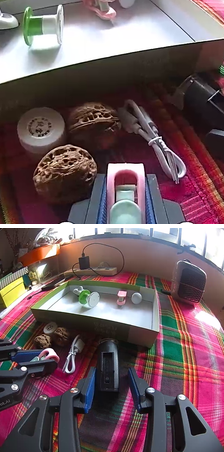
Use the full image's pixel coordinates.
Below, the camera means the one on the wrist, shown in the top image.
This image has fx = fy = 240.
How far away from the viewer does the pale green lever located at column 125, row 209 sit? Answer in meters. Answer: about 0.100 meters
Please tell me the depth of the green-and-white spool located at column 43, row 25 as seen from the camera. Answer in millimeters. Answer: about 178 millimeters
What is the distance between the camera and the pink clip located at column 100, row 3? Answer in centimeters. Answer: about 21.6 centimeters
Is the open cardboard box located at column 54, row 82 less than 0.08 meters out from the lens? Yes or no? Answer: no
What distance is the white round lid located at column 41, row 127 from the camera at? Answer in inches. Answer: about 4.9 inches
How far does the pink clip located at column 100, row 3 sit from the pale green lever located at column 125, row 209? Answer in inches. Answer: about 7.4 inches
